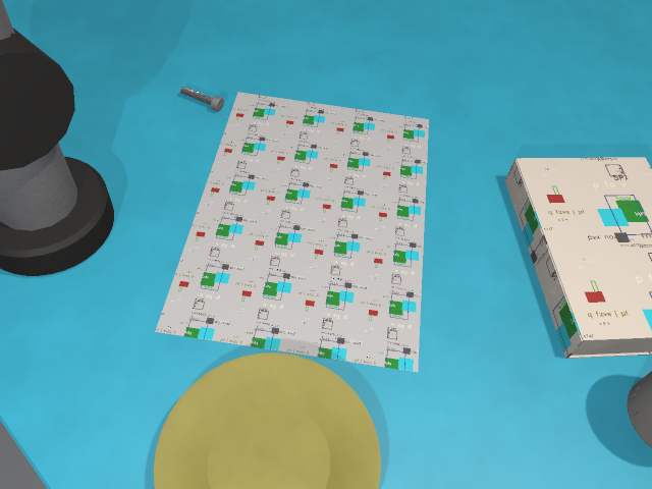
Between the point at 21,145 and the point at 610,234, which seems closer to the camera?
the point at 21,145

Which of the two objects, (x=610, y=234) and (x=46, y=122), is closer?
(x=46, y=122)

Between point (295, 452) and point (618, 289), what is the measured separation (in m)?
0.29

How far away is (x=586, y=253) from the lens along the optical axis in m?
0.50

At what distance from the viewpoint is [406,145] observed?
613 millimetres

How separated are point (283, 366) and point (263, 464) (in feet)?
0.23

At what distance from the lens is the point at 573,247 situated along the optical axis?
507 mm

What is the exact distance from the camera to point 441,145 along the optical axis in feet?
2.02

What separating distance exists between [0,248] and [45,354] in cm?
9.2

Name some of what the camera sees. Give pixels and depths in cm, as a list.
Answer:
- bolt (213,102): 61.2 cm
- book (590,249): 50.7 cm

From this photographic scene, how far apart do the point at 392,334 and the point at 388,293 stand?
0.04m

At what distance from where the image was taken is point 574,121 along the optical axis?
0.65m

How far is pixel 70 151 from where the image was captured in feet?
1.89

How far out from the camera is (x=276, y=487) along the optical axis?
0.40 meters

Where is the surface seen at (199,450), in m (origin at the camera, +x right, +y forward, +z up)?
(-0.088, 0.408, -0.143)

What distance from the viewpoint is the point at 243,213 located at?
54.4cm

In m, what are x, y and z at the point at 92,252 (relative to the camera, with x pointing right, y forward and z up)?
(-0.198, 0.499, -0.006)

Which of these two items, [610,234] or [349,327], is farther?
[610,234]
